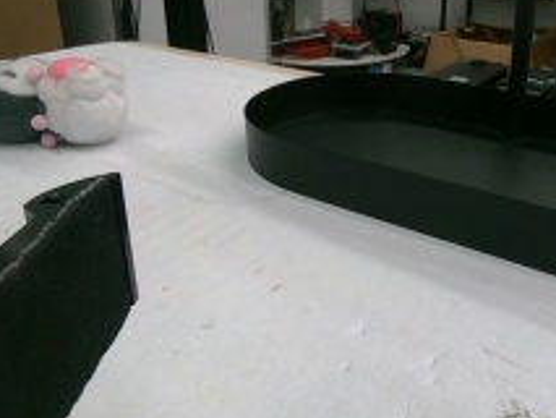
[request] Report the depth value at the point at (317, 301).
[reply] 0.222 metres
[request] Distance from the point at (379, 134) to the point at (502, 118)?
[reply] 0.083 metres
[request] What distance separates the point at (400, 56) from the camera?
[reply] 3.221 metres
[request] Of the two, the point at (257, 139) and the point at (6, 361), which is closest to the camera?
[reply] the point at (6, 361)
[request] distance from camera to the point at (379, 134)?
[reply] 0.386 metres
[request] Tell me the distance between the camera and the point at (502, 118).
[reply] 0.364 metres
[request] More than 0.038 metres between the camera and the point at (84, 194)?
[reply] yes
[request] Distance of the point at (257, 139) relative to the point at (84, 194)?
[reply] 0.243 metres
